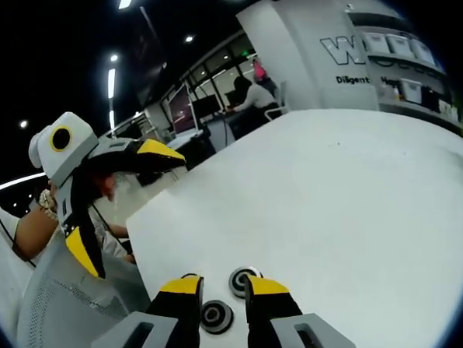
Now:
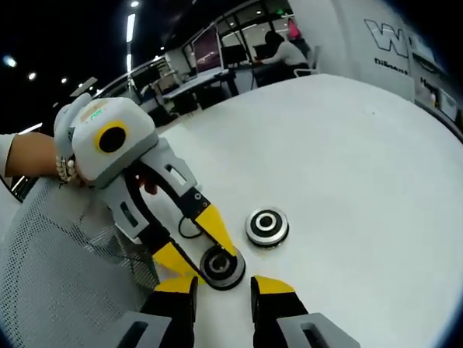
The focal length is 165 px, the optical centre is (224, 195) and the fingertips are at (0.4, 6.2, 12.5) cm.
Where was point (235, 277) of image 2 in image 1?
[225, 322]
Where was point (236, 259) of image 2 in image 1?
[224, 310]
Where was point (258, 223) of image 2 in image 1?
[238, 280]
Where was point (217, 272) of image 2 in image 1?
[211, 321]
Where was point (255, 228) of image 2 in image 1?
[236, 284]
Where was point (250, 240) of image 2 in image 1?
[235, 294]
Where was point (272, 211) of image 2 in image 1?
[249, 270]
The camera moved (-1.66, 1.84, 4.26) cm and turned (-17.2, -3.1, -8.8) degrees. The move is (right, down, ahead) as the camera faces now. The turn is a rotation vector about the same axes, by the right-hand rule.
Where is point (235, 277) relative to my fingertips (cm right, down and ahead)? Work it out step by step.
Match in image 1: (225, 322)
Lens distortion: too large to triangulate
Estimated depth ≈ 12.7 cm
Right of the camera ≈ 1.0 cm
Down from the camera ≈ 6.9 cm
Offset = (right, down, depth) − fingertips = (1.0, 6.9, 12.7) − (0.4, 6.2, 12.5) = (0.6, 0.7, 0.2) cm
Between the fingers? yes
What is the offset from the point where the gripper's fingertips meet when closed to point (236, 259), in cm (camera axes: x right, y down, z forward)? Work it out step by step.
Match in image 1: (224, 310)
Lens distortion: too large to triangulate
Estimated depth ≈ 13.6 cm
Right of the camera ≈ 1.0 cm
Down from the camera ≈ 5.6 cm
Offset = (right, down, depth) − fingertips = (1.0, 5.6, 13.6) − (0.4, 6.2, 12.5) = (0.6, -0.6, 1.1) cm
Between the fingers? maybe
